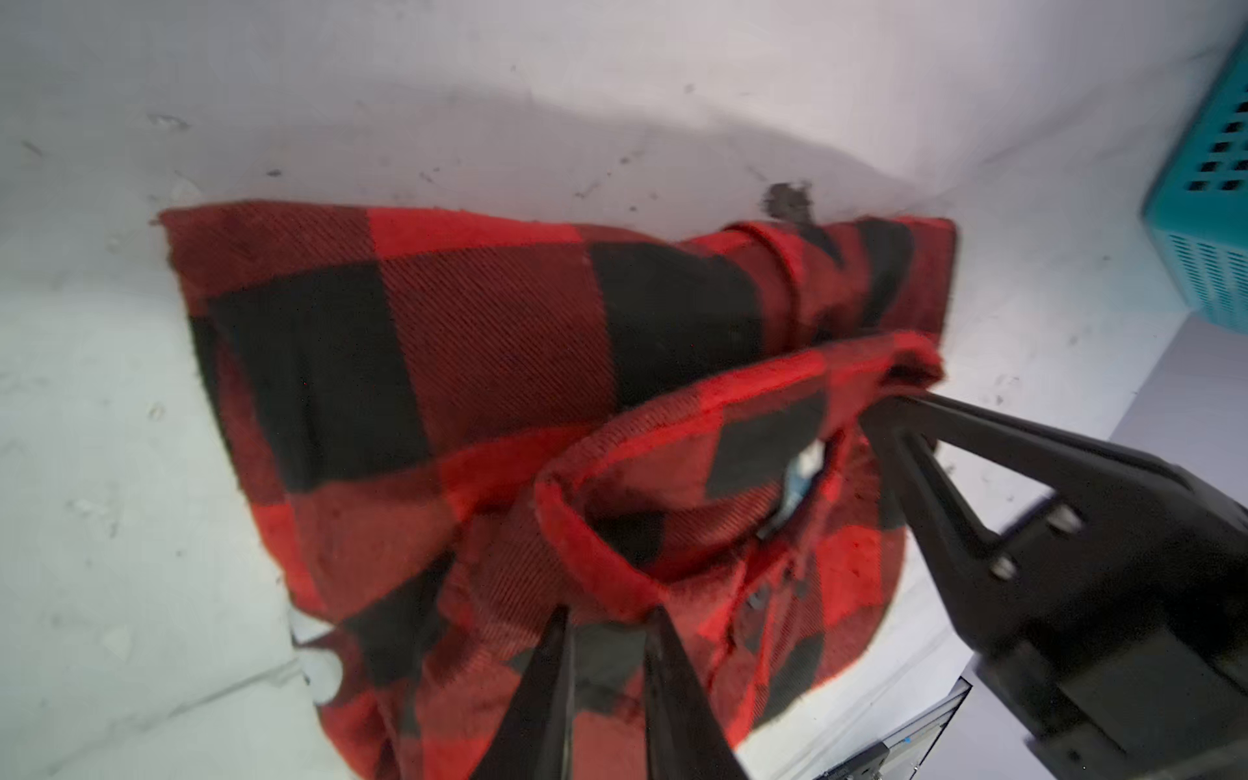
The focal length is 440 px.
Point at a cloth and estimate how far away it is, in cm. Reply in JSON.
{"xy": [522, 410], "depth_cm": 9.3}
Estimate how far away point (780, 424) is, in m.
0.111
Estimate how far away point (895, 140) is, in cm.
16.5
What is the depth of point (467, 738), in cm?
11.4
